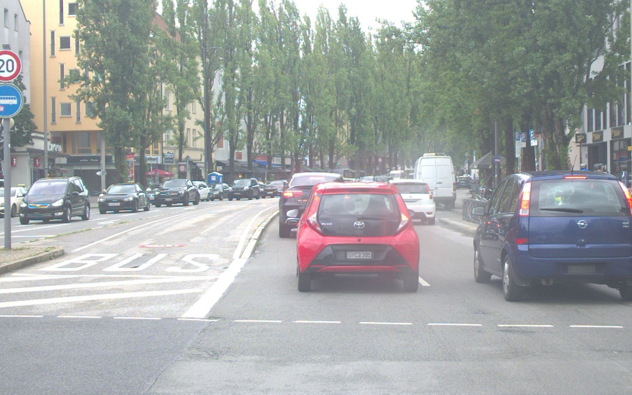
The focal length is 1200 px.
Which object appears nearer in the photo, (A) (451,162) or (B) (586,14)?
(B) (586,14)

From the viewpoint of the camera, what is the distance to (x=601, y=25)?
4660cm

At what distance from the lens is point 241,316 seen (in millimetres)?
13388

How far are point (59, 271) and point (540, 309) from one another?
8570mm

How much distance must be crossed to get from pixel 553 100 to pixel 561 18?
427cm

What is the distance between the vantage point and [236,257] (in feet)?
74.4

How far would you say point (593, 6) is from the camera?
4672cm

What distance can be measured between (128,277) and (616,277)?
7.73 meters

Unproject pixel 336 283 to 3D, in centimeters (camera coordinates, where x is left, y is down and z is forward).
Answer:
(-26, 112, 1564)

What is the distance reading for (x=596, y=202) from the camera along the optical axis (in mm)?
15313

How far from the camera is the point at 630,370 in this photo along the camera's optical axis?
31.4ft

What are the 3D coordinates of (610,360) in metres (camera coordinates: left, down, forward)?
(-2.45, 1.35, 10.02)

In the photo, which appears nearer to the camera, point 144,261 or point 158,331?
point 158,331

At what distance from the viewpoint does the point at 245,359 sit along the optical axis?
33.5 feet

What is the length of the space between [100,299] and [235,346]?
14.9 ft

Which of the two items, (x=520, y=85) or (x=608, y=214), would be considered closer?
(x=608, y=214)

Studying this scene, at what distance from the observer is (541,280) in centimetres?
1398

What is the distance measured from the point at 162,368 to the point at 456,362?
241 cm

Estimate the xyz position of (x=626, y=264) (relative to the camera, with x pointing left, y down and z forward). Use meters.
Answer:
(-3.59, 0.77, 13.90)

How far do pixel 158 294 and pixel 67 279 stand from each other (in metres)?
2.70

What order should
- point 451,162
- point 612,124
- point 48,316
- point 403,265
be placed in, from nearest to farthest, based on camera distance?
point 48,316
point 403,265
point 451,162
point 612,124

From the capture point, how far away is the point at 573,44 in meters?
47.4

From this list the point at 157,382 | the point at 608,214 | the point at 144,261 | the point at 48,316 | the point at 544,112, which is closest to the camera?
the point at 157,382
